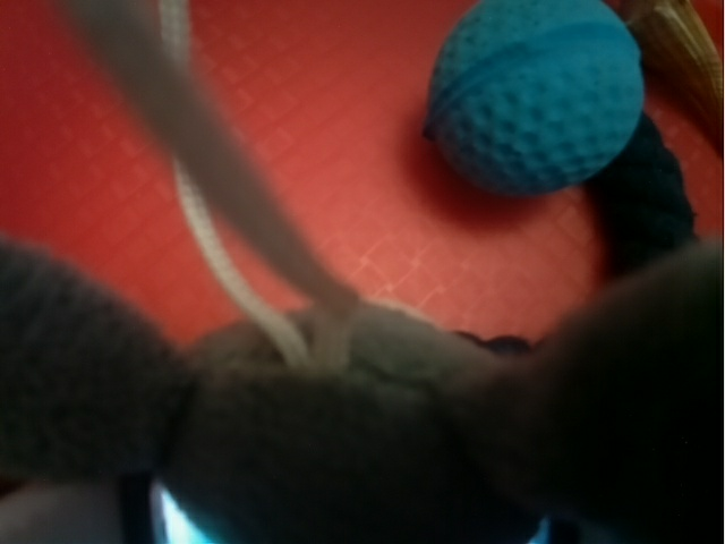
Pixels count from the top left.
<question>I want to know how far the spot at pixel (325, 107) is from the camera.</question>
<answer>3.6 in, roughly.</answer>
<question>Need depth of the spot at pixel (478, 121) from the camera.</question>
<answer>That's 2.3 in.</answer>
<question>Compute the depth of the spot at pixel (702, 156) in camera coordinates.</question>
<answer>Around 3.7 in.</answer>
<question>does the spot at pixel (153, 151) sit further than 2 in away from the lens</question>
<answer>yes</answer>
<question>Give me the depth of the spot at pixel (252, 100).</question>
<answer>It's 3.6 in away.</answer>
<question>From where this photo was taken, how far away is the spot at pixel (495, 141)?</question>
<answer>Its depth is about 2.3 in.</answer>
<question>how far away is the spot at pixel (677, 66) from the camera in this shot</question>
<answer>It's 3.4 in away.</answer>
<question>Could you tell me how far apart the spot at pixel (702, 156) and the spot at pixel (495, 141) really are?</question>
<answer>3.3 in or so.</answer>
